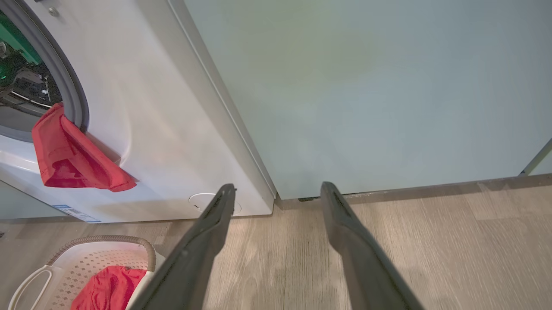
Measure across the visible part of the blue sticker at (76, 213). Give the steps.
Actual size ≈ 11.2 cm
Edge pixels: (57, 205), (96, 223)
Size in the image = √((96 - 57)² + (223 - 205)²) = 43 px
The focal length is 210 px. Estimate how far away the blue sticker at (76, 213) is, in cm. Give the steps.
Depth = focal length · actual size / size in the image = 210 · 11.2 / 43 = 54.7 cm
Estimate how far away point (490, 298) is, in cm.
30.6
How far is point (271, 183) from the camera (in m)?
0.393
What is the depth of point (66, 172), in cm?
34.9
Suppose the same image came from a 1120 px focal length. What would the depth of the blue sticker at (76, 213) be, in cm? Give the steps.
Depth = focal length · actual size / size in the image = 1120 · 11.2 / 43 = 291.7 cm
